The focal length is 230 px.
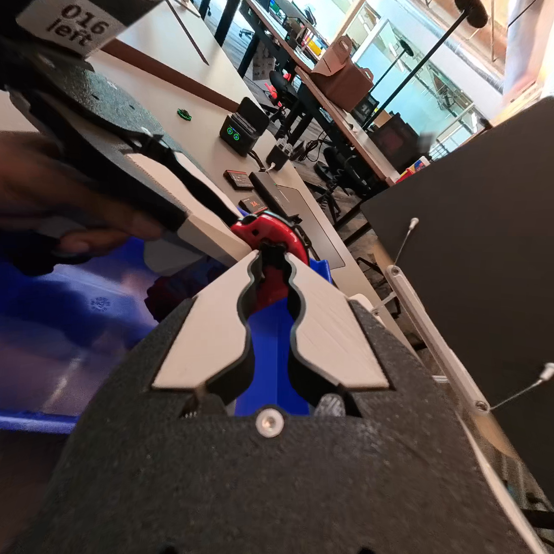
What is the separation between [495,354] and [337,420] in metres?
0.358

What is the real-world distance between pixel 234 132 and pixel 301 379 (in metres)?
0.583

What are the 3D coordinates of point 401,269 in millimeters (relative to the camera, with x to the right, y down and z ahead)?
(191, -12, 357)

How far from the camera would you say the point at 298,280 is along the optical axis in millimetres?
107

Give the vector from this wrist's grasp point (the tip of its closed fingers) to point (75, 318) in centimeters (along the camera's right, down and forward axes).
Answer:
(-17.5, 5.1, 4.9)

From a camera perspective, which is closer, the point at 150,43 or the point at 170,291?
the point at 170,291

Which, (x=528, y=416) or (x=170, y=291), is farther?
(x=528, y=416)

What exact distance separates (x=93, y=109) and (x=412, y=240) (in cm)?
38.8

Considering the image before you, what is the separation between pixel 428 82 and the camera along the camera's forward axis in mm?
4929

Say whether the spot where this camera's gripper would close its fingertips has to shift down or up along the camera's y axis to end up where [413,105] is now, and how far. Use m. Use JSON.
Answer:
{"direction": "up", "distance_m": 3.620}

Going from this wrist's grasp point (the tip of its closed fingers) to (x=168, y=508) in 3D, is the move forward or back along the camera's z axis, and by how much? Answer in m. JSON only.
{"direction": "back", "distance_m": 0.112}

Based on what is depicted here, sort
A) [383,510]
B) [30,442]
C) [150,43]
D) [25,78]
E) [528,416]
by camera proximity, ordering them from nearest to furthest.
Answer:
[383,510], [25,78], [30,442], [528,416], [150,43]

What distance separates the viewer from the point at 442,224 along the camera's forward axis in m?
0.347

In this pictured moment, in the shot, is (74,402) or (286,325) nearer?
(74,402)

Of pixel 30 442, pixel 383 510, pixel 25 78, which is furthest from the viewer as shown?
pixel 30 442

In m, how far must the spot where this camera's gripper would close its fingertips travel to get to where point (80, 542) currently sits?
0.132

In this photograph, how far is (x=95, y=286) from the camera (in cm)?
22.5

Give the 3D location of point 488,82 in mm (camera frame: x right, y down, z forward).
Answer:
(4184, -3853, 4601)

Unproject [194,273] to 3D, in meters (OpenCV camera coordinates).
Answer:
(-0.058, -0.003, 0.164)

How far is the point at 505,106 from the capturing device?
14.949 feet

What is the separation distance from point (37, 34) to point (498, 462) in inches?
125.39

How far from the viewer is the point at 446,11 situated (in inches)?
174.19

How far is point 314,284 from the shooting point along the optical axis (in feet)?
0.343

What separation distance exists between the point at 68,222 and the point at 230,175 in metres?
0.352

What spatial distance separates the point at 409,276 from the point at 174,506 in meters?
0.380

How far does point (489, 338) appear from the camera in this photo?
29.6cm

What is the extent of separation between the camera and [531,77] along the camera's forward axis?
4106 mm
